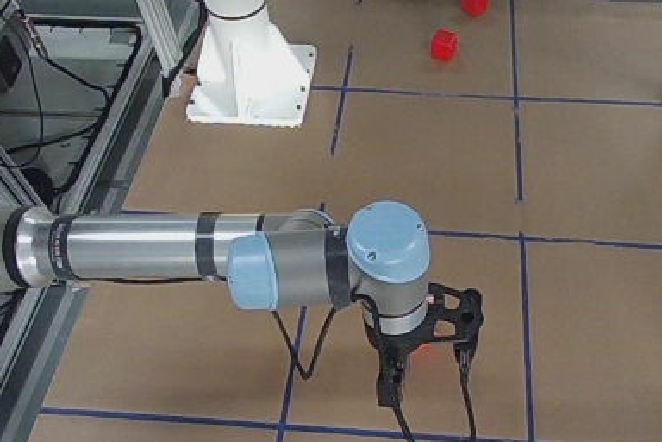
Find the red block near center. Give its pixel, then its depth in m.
(443, 44), 1.518 m
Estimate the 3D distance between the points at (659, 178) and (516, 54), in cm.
47.7
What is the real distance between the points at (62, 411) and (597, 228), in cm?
100.9
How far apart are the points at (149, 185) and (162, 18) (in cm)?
35.4
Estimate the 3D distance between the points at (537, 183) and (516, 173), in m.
0.051
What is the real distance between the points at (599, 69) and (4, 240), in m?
1.301
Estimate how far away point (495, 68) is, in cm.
152.9
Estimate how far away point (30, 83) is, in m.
2.569
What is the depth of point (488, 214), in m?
1.272
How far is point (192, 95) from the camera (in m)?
1.455
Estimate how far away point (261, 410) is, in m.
1.039
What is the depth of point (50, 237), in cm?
71.6
